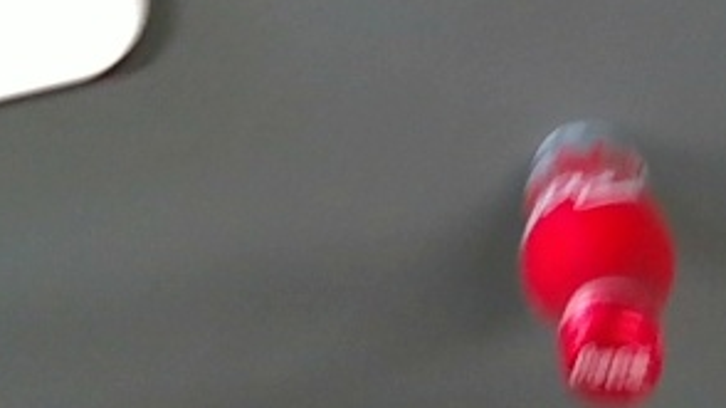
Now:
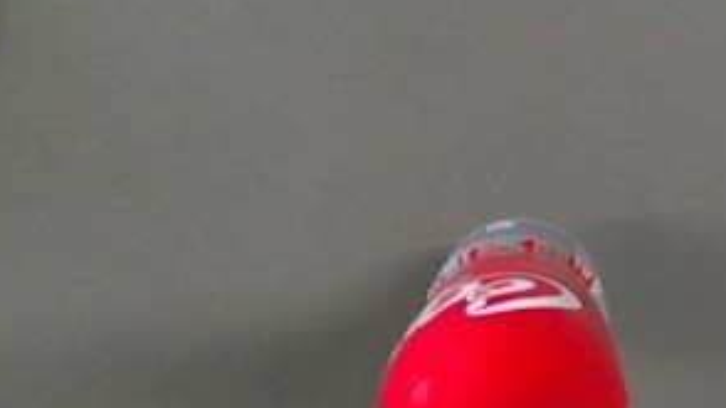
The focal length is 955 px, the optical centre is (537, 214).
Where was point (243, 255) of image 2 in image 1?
[391, 191]
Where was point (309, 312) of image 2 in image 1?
[448, 236]
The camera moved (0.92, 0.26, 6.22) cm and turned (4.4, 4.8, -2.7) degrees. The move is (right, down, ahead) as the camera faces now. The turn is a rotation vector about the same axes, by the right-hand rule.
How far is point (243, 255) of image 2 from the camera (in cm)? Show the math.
Match in image 1: (391, 191)
Lens distortion: small
Without the rotation = (391, 191) rotated by (-4.4, -4.8, 2.7) degrees = (307, 256)
Parallax in x = 307 − 243 = 64 px
Pixels from centre = 307 − 537 = -230 px
Depth = (focal length × move right − pixels from centre × move ahead) / parallax = (955 × 0.92 − (-230) × 6.22) / 64 = (878.6 − (-1430.6)) / 64 = 2309.2 / 64 = 36.1 cm
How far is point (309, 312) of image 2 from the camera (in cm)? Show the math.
Match in image 1: (448, 236)
Lens distortion: small
Without the rotation = (448, 236) rotated by (-4.4, -4.8, 2.7) degrees = (363, 304)
Parallax in x = 363 − 309 = 54 px
Pixels from centre = 363 − 537 = -174 px
Depth = (focal length × move right − pixels from centre × move ahead) / parallax = (955 × 0.92 − (-174) × 6.22) / 54 = (878.6 − (-1082.28)) / 54 = 1960.88 / 54 = 36.3 cm
